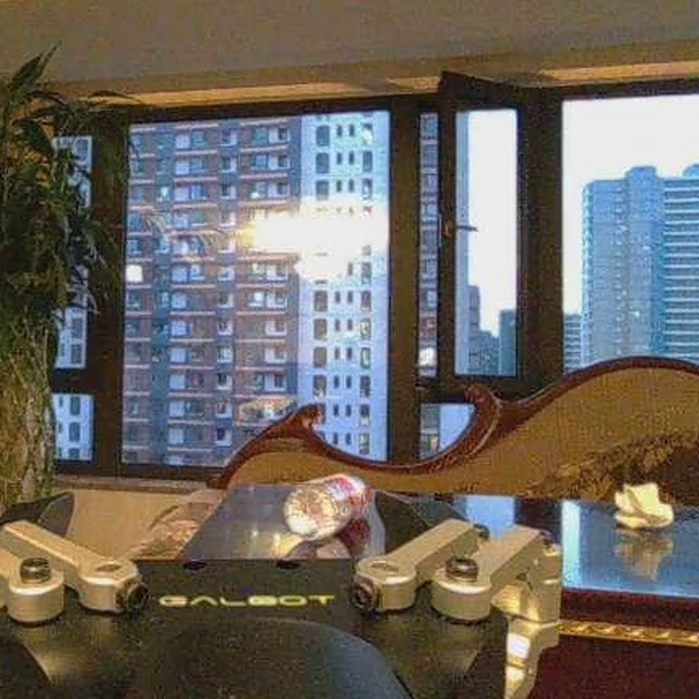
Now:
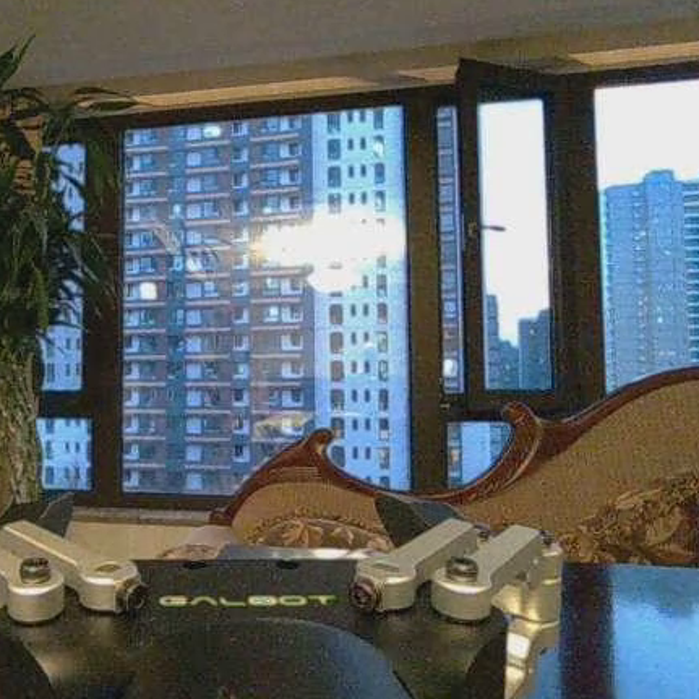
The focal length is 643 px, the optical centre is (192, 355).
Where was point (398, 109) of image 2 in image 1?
[384, 113]
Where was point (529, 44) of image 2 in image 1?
[504, 60]
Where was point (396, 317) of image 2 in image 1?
[379, 305]
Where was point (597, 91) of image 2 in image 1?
[566, 104]
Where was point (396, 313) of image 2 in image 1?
[379, 301]
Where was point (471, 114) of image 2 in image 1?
[450, 121]
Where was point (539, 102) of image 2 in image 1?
[513, 112]
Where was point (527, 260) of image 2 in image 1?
[493, 256]
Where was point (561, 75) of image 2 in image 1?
[535, 88]
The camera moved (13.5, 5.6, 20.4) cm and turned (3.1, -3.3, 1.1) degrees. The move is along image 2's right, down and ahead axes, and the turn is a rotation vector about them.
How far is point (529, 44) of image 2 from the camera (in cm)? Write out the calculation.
Same point in image 1: (504, 60)
Lens distortion: small
Corrected for the turn = (504, 60) rotated by (-3.1, 3.3, -1.1) degrees = (538, 87)
Parallax in y = 87 - 44 = 43 px
Pixels from centre = 87 - 355 = -268 px
Depth = (focal length * move down - pixels from centre * move ahead) / parallax = (643 * 5.6 - (-268) * 20.4) / 43 = (3600.8 - (-5467.2)) / 43 = 9068 / 43 = 210.9 cm
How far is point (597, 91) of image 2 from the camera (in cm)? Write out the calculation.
Same point in image 1: (566, 104)
Lens distortion: small
Corrected for the turn = (566, 104) rotated by (-3.1, 3.3, -1.1) degrees = (604, 128)
Parallax in y = 128 - 91 = 37 px
Pixels from centre = 128 - 355 = -227 px
Depth = (focal length * move down - pixels from centre * move ahead) / parallax = (643 * 5.6 - (-227) * 20.4) / 37 = (3600.8 - (-4630.8)) / 37 = 8231.6 / 37 = 222.5 cm
